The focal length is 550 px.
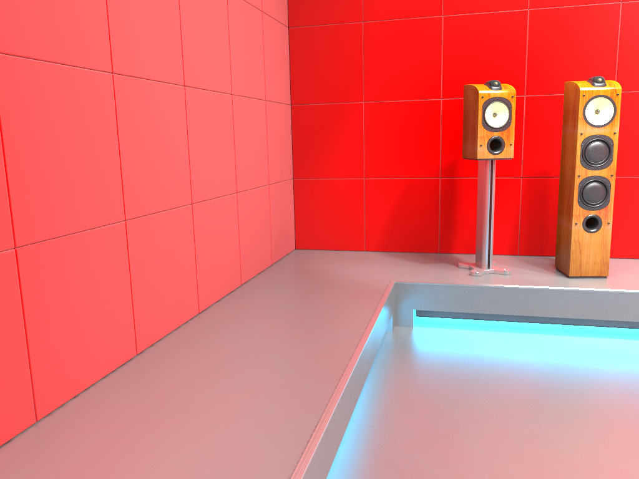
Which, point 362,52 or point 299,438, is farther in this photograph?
point 362,52

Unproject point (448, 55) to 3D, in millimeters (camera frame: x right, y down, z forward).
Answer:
(807, -1150, 3450)

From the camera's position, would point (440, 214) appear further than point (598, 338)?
Yes

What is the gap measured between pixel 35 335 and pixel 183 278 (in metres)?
0.85

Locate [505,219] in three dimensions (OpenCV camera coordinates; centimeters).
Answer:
(119, -13, 354)

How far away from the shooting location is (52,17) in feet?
5.17

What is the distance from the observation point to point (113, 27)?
1854 mm

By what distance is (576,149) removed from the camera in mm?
2852

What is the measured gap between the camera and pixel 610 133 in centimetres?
282

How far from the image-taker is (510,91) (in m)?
2.92

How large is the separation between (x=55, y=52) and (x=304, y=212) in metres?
2.39

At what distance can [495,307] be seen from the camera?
9.43 feet

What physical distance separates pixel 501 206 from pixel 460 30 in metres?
1.12

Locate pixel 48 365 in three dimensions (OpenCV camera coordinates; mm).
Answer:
(-781, 364, 1594)

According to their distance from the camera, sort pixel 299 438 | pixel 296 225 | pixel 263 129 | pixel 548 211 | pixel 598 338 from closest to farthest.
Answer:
1. pixel 299 438
2. pixel 598 338
3. pixel 263 129
4. pixel 548 211
5. pixel 296 225

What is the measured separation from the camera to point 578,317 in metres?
2.78

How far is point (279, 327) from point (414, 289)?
0.95 metres

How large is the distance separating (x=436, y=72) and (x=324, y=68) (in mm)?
730

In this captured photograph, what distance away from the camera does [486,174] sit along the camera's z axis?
9.96ft

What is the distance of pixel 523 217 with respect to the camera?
11.5ft

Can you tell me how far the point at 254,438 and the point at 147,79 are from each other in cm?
136

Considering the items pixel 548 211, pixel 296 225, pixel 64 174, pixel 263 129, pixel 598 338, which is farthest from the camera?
pixel 296 225

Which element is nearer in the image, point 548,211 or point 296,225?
point 548,211
